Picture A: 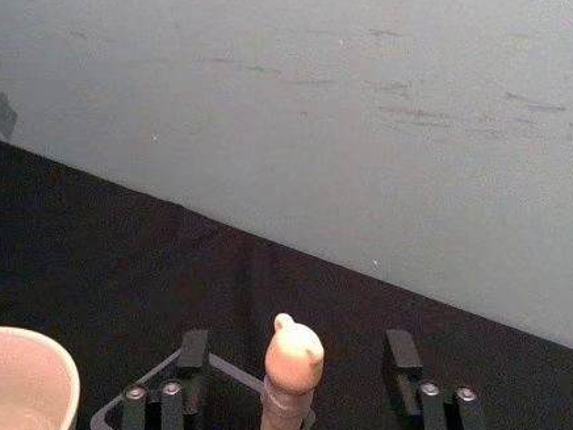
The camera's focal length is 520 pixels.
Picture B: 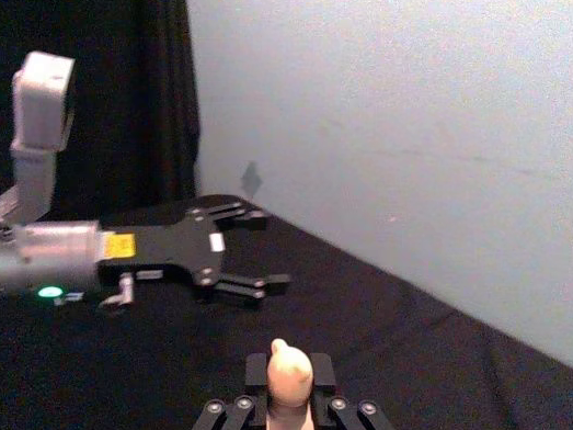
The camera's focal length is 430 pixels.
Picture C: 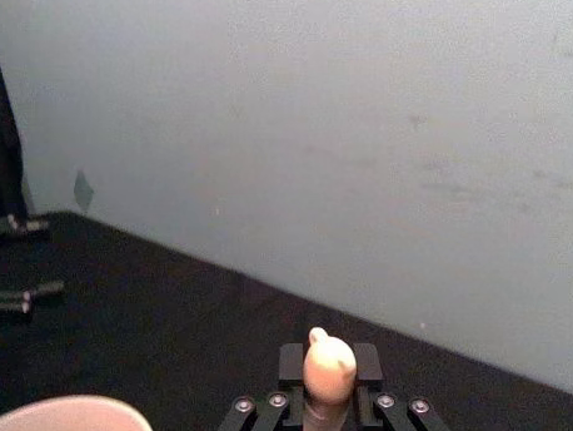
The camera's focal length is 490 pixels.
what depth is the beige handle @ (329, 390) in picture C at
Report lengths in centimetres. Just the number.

14.6

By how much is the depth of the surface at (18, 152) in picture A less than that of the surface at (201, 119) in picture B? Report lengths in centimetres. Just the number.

17.3

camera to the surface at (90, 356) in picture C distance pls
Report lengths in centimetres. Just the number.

49.3

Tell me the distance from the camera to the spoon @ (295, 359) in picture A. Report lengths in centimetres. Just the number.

15.5

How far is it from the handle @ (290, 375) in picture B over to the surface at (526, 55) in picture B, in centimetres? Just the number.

40.4

